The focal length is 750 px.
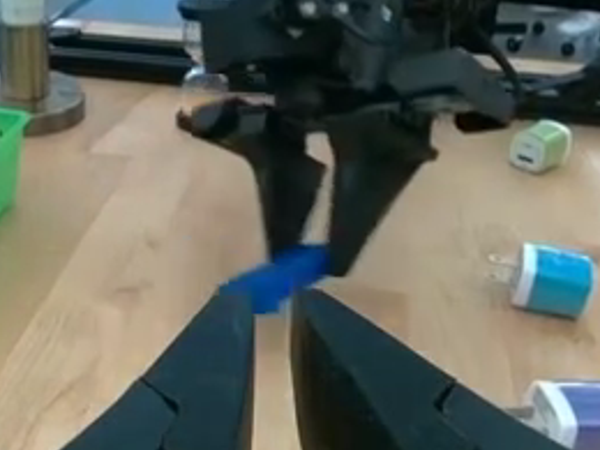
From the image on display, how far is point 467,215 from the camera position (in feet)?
1.621

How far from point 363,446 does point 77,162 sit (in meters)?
0.466

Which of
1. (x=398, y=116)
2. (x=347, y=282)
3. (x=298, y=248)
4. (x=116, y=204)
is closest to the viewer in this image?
(x=398, y=116)

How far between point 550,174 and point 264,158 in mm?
253

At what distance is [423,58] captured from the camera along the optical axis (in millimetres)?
334

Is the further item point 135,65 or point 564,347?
point 135,65

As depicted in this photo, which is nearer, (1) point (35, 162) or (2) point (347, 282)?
(2) point (347, 282)

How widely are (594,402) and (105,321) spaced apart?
0.217m

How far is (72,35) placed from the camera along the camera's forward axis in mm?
700

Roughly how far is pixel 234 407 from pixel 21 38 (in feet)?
1.719

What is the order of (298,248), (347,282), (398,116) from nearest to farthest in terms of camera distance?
(398,116) → (298,248) → (347,282)

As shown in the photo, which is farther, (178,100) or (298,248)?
(178,100)

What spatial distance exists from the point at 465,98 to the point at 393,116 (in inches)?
1.26

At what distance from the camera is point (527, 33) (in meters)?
0.944

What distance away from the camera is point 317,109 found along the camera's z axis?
1.174 feet

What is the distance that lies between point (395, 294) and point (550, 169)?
0.213 m

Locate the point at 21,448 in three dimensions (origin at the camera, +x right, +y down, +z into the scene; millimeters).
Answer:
(-111, 89, 289)

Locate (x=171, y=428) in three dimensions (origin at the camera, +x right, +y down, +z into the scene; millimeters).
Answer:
(-11, 18, 66)

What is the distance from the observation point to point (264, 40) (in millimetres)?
347

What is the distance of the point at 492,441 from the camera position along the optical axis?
0.220ft

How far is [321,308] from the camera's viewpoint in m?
0.099

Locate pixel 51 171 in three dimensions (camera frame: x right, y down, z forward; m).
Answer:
(-0.169, -0.036, 0.491)

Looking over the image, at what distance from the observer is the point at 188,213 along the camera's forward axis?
463mm
